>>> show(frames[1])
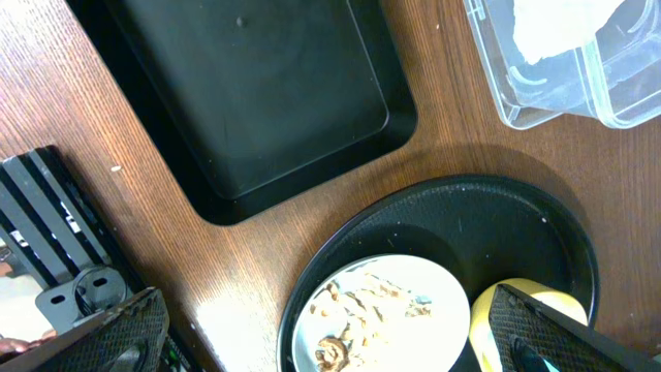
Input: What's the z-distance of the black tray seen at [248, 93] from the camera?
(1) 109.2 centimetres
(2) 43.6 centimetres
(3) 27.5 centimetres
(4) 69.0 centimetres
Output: (3)
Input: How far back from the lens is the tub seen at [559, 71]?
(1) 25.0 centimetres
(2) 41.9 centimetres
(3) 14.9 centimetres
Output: (1)
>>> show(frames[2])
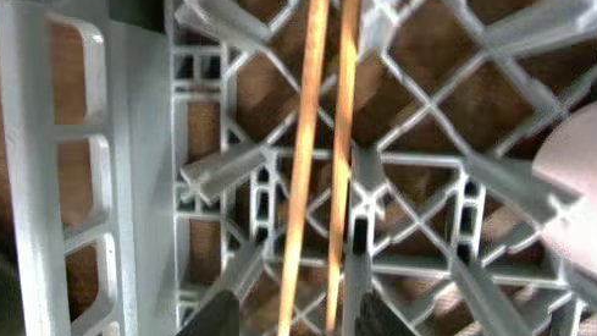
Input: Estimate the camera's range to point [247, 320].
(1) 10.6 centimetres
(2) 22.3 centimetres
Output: (2)
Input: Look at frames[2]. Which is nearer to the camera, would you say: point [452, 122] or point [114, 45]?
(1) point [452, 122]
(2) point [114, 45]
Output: (2)
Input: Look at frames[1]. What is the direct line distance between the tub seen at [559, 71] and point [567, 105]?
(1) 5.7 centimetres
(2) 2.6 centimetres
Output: (2)
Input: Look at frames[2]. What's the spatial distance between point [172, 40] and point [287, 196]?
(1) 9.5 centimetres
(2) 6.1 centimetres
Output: (1)
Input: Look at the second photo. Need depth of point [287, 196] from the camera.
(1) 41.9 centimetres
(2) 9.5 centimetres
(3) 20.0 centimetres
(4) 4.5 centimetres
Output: (3)
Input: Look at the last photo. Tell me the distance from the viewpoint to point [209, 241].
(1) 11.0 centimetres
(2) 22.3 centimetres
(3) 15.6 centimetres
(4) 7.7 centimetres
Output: (2)
